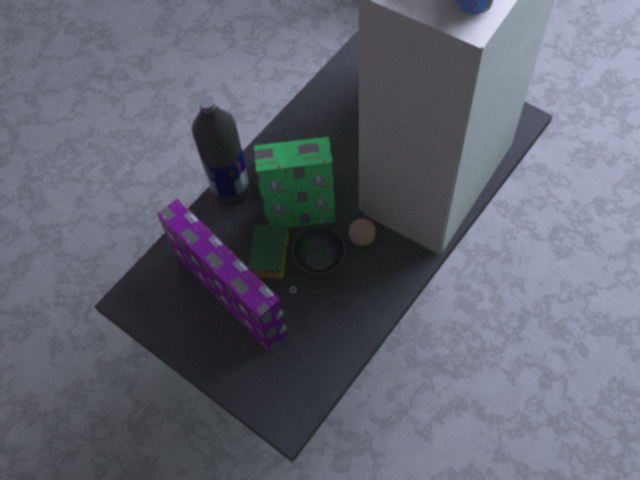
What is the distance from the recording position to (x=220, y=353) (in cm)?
152.0

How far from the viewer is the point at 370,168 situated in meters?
1.486

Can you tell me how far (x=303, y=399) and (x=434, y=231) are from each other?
0.423 metres

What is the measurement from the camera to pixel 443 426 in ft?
6.904

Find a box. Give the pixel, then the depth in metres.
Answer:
[296, 182], 1.497 metres

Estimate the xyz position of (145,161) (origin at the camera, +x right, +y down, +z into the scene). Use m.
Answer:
(-0.589, -0.265, 2.575)

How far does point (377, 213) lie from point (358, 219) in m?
0.047

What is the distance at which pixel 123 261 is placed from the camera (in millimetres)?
2396

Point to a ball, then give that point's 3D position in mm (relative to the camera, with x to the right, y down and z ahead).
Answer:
(362, 232), at (88, -15, 1575)

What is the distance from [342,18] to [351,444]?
1576mm

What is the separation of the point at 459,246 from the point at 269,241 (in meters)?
0.945

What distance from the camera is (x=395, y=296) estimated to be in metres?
1.561

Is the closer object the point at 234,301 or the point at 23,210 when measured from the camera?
the point at 234,301

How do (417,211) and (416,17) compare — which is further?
(417,211)

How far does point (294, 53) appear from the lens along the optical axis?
9.096ft

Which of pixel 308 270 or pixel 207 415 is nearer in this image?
pixel 308 270

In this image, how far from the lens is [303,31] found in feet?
9.256

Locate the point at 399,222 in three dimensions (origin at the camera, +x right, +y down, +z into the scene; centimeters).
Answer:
(16.6, -3.7, 159.3)

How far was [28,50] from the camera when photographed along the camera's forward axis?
2.839 metres
